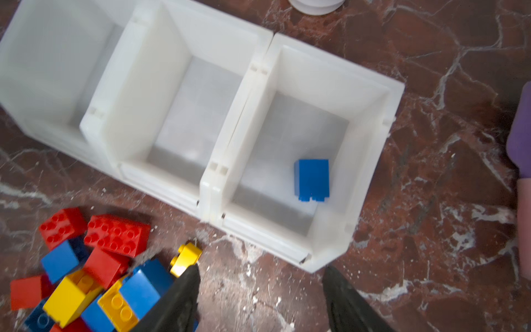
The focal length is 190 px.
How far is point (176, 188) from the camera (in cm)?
19.5
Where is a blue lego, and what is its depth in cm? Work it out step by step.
Pixel: (312, 176)
Edge pixels: (311, 159), (311, 198)
Size in pixels = 198 - 159 = 39 px
Actual size ≈ 3.9 cm
Depth = focal length * actual size / size in pixels = 190 * 3.9 / 39 = 19.0 cm
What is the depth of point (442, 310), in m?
0.214
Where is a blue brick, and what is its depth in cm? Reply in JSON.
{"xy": [150, 281], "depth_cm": 20.4}
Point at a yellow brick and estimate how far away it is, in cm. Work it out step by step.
Pixel: (78, 289)
Edge pixels: (57, 286), (84, 309)
Size in pixels = sqrt((84 - 57)^2 + (309 - 286)^2) = 35 px
Actual size ≈ 3.8 cm
Depth = focal length * actual size / size in pixels = 190 * 3.8 / 35 = 20.6 cm
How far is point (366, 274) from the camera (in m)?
0.221
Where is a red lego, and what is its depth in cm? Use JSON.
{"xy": [120, 235], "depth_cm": 22.1}
